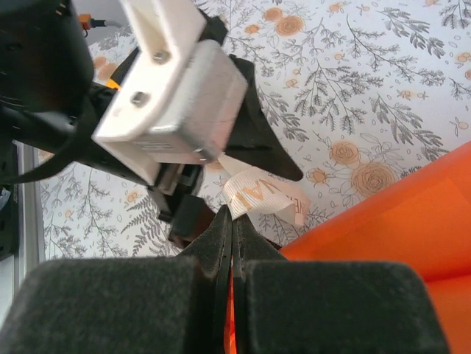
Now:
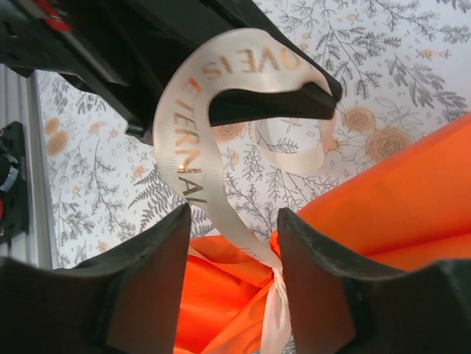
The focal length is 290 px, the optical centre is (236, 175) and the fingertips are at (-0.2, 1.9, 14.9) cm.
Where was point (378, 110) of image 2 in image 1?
[362, 145]
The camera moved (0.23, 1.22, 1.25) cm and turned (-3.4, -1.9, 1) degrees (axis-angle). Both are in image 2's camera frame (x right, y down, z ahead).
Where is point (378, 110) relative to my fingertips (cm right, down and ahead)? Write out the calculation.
Same point in image 1: (362, 145)
Lens distortion: small
With the camera's turn undone = (362, 145) rotated by (3.4, 1.9, -1) degrees = (374, 125)
Shift in y = 125 − 110 = 15 px
Pixels from centre = 125 − 175 = -50 px
Depth = (focal length × move down − pixels from centre × move ahead) / shift = (290 × 1.22 − (-50) × 1.25) / 15 = (353.8 − (-62.5)) / 15 = 416.3 / 15 = 27.8 cm
Right of the camera = (x − centre x) × depth / focal length = (378 − 236) × 27.8 / 290 = 13.6 cm
Down from the camera = (y − centre y) × depth / focal length = (110 − 175) × 27.8 / 290 = -6.2 cm
From the fingertips = (right, down, depth) − fingertips = (13.6, -6.2, 27.8) − (-0.2, 1.9, 14.9) = (13.8, -8.1, 12.9) cm
Between the fingers? no
